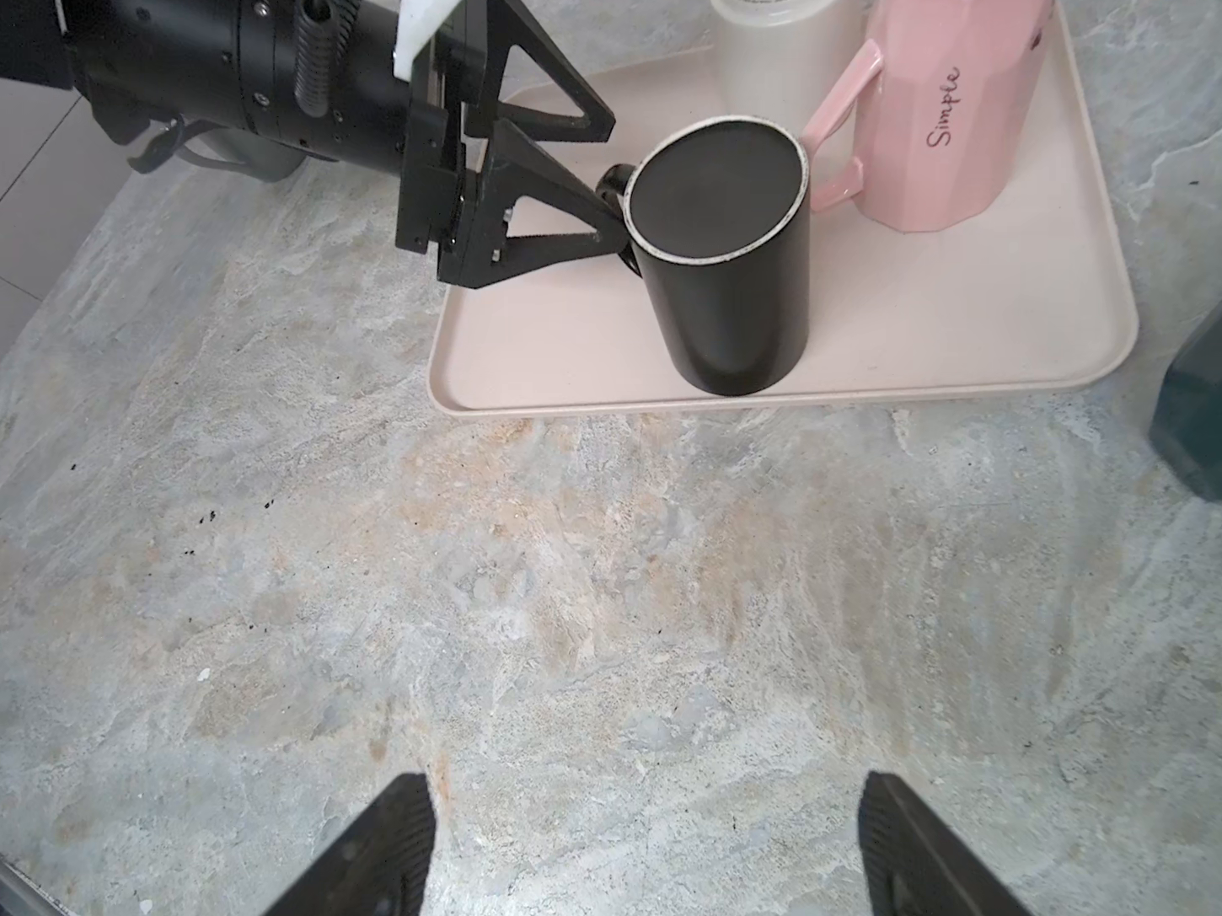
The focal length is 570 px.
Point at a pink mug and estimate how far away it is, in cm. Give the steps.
Pixel: (936, 83)
Edges: (857, 52), (1029, 102)
Span in pixels = sqrt((1029 - 857)**2 + (102 - 52)**2) = 179 px
True span ~ 8.6 cm
Depth = focal length * true span / span in pixels = 570 * 8.6 / 179 = 27.4 cm
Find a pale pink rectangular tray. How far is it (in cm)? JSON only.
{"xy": [993, 305], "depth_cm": 30.0}
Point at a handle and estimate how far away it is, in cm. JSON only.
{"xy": [847, 182], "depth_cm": 32.5}
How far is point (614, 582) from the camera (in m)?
0.305
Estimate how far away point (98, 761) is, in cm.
35.2
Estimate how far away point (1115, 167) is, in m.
0.316
